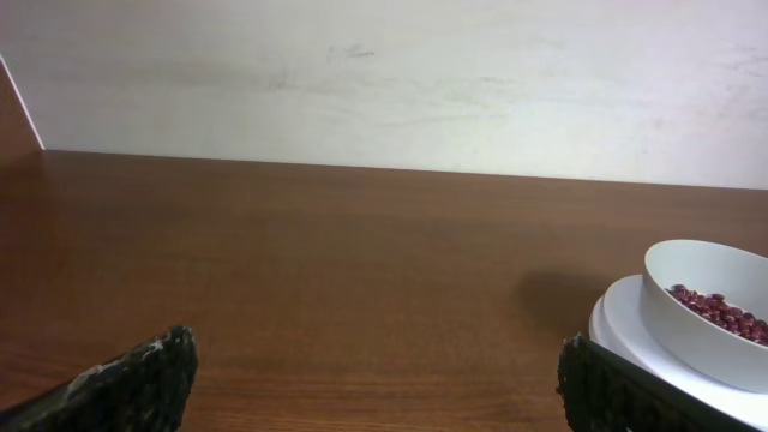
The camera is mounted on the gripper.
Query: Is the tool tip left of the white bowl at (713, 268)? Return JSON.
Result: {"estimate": true}
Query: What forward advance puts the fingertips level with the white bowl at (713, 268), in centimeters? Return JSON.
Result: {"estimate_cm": 19.1}
